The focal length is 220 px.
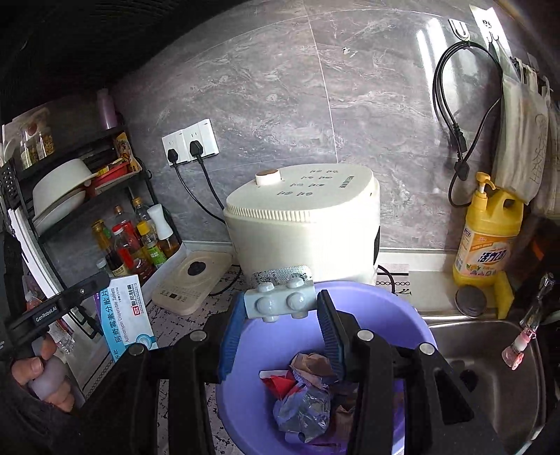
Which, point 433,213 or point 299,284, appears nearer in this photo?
point 299,284

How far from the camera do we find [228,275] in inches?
22.15

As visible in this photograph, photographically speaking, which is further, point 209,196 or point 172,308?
point 209,196

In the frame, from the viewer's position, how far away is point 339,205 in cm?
20.0

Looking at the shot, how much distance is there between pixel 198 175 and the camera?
0.51 metres

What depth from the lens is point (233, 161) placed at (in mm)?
458

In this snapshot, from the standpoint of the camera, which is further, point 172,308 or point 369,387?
point 172,308

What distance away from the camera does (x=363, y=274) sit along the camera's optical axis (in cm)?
25.2

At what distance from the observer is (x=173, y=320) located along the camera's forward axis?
1.468ft

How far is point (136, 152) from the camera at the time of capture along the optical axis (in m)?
0.54

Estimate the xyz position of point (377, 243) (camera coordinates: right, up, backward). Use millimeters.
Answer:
(138, -5, -281)

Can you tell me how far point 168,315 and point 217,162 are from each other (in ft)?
1.30

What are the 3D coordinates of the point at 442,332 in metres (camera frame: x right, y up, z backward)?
(0.312, -0.177, -0.295)

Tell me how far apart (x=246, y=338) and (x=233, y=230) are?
0.13 m

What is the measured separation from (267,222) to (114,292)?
0.627 feet

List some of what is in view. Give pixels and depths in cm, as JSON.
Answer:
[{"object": "purple bin", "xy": [395, 311], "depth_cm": 17.5}, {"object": "blister pack", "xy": [278, 303], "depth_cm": 11.6}]

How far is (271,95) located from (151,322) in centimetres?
58.9

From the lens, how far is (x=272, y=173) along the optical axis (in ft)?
0.99
